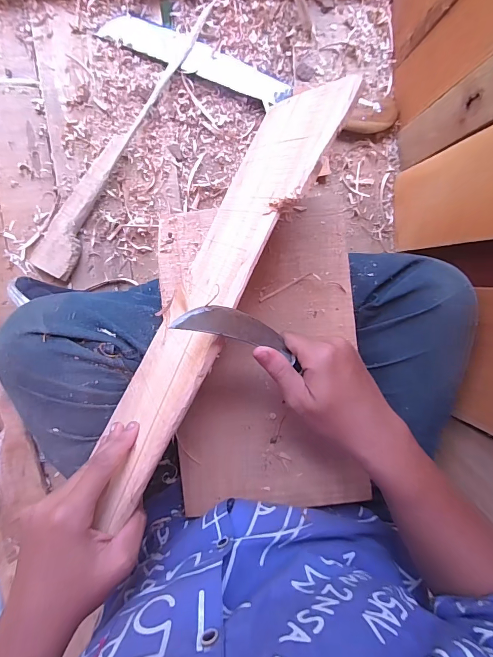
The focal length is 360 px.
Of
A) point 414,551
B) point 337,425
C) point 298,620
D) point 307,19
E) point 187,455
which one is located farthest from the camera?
point 307,19

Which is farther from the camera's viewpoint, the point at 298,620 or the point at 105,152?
the point at 105,152

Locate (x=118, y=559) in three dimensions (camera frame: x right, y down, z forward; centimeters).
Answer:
(-9.4, 16.9, 26.7)

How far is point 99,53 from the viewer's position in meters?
0.512

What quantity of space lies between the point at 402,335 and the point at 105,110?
50.8 centimetres

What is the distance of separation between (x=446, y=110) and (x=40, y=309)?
518mm

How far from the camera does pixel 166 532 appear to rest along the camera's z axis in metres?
0.404

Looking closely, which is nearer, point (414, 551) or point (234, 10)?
point (414, 551)

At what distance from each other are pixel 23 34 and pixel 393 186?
56.8 cm

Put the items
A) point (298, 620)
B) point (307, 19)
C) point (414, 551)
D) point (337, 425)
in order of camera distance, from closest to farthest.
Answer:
1. point (298, 620)
2. point (337, 425)
3. point (414, 551)
4. point (307, 19)

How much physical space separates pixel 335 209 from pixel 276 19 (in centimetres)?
35.5

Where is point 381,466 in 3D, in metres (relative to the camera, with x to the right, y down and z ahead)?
(0.106, 0.109, 0.288)

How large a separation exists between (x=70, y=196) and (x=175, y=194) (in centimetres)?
14.8

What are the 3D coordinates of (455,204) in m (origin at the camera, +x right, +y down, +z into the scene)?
(0.255, -0.152, 0.444)

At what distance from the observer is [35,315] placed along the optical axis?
1.174 ft

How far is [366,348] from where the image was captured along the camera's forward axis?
0.401m

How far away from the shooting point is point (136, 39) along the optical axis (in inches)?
20.08

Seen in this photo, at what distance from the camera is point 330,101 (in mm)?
275

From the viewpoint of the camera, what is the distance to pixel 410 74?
0.514m

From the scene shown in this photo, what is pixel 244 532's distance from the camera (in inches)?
13.02

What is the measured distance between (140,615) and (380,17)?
76.3cm

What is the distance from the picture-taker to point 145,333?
15.48 inches

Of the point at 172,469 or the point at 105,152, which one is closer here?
the point at 172,469
